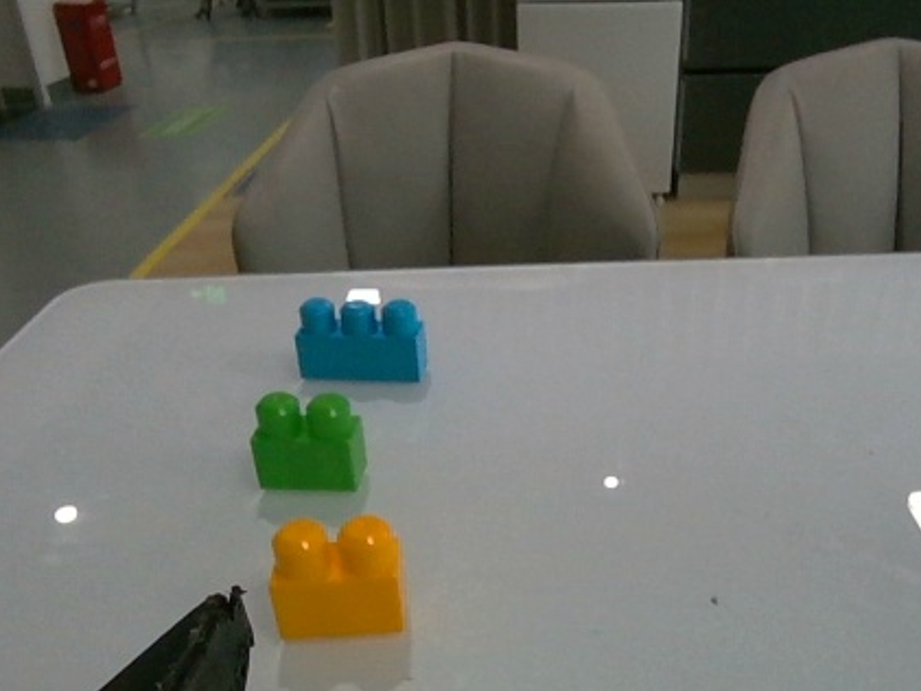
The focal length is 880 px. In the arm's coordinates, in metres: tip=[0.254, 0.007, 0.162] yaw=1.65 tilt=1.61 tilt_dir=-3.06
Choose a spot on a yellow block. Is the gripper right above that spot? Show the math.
Yellow block: at (340, 584)
Where the gripper would land: below the image
Error right in the image ~ -0.080 m
Error up in the image ~ 0.255 m
Image right, in the arm's axes = (cos(yaw), sin(yaw)) = (cos(1.65), sin(1.65)) = (-0.079, 0.997)
Image up, in the arm's axes = (-sin(yaw), cos(yaw)) = (-0.997, -0.079)
Move = error right * image right + error up * image up = -0.080 * (-0.079, 0.997) + 0.255 * (-0.997, -0.079) = (-0.248, -0.100) m
New position = tip + move = (0.254, 0.007) + (-0.248, -0.100) = (0.006, -0.093) m
Distance to move = sqrt((-0.248)**2 + (-0.100)**2) = 0.267 m
Lined up (within 0.02 m)? 0.267 >= 0.02, so no
